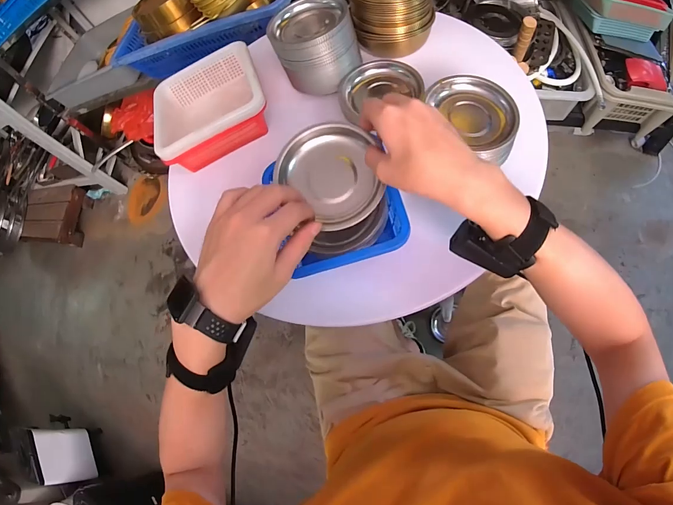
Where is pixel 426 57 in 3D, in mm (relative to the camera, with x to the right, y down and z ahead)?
(146, -323, 527)

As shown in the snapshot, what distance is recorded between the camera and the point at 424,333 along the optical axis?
1019 millimetres

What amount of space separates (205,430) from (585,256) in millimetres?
387

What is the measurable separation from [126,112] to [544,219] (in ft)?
5.079

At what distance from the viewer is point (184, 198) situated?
0.530m

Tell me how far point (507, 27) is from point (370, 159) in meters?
0.671

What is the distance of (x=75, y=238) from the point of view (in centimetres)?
159.0

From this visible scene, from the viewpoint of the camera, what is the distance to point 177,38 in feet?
2.286

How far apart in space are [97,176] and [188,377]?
4.911 ft

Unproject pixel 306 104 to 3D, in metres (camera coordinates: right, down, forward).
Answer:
(-0.051, -0.236, 0.544)

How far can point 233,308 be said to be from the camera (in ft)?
0.951

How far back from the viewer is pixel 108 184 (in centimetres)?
146.0

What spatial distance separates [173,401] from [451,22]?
2.309 feet

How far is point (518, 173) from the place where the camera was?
1.343 ft

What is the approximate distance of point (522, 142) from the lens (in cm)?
42.4

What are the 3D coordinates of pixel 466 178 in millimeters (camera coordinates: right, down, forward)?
(100, -57, 264)

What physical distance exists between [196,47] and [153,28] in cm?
14.5

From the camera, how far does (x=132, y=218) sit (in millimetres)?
1511
